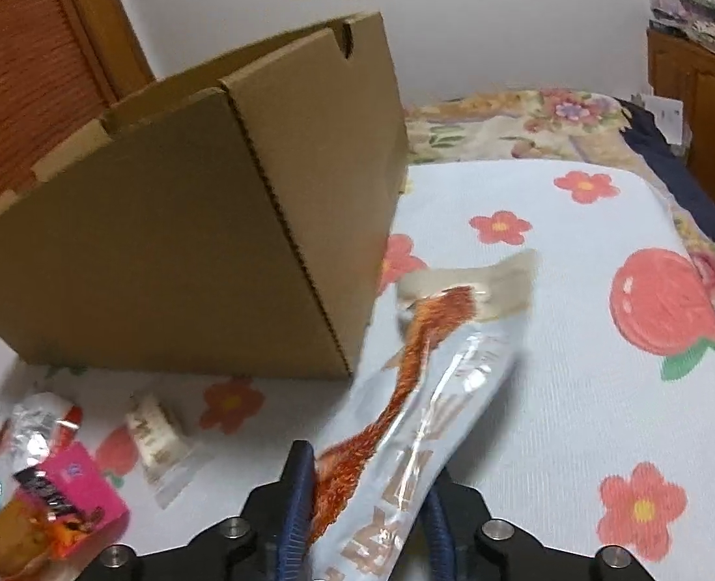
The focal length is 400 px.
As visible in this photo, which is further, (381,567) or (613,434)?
(613,434)

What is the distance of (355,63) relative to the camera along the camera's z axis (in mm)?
180

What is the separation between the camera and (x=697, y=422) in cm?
10.4

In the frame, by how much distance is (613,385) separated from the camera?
0.13m

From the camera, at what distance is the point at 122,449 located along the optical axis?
6.48 inches

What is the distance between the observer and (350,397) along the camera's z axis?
0.514ft

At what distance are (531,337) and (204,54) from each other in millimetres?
2210

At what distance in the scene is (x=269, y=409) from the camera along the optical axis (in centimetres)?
16.2

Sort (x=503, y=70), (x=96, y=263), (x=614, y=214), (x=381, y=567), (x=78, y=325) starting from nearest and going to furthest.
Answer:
(x=381, y=567)
(x=96, y=263)
(x=78, y=325)
(x=614, y=214)
(x=503, y=70)

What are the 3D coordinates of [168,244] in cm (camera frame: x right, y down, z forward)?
(-6.2, -1.7, 12.1)

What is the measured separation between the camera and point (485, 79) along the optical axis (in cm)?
169.9

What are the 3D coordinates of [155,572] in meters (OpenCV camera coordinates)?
(-0.042, 0.055, 0.058)

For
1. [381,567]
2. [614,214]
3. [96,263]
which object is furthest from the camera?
[614,214]

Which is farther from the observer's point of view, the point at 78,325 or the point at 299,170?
the point at 78,325

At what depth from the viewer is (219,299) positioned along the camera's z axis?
0.14m

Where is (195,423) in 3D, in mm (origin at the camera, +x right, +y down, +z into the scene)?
(-75, 59, 166)

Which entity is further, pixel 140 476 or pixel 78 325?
pixel 78 325

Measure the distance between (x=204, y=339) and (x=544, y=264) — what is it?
163 mm

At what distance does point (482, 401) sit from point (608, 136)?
104.3 cm

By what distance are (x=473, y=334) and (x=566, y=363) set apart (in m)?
0.05

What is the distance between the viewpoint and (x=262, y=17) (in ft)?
5.21

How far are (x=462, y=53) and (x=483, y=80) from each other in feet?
0.57

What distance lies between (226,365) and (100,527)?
10.0 cm
